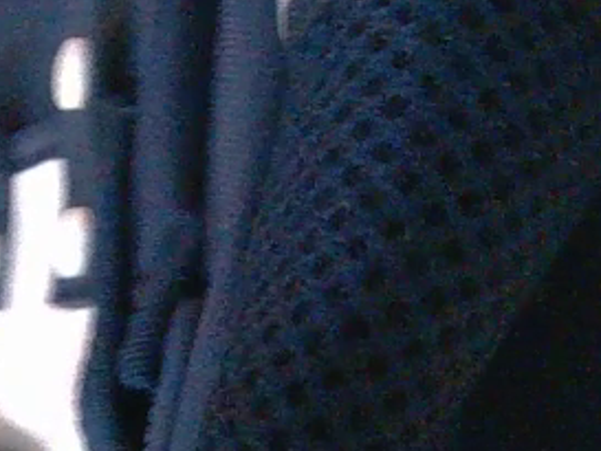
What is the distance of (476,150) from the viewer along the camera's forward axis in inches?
2.69

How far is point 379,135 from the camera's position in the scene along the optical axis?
69 mm

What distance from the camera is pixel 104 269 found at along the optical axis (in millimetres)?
160

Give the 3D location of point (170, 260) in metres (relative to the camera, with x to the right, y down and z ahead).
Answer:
(-0.022, 0.006, 0.146)

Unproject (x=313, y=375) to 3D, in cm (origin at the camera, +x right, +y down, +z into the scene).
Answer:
(0.1, 1.2, 6.7)

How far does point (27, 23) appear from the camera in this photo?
20.6cm

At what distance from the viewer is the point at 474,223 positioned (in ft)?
0.23

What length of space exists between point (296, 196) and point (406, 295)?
0.044 feet

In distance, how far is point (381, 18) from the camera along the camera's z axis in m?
0.07

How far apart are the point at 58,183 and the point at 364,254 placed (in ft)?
0.42

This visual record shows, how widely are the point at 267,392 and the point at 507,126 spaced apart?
0.03 meters

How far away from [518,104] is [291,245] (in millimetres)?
21

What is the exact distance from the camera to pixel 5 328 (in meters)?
0.20

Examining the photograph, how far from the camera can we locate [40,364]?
17.7cm

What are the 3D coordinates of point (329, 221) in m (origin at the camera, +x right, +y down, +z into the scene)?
(0.002, 0.000, 0.070)

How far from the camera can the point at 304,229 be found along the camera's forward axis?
0.235ft
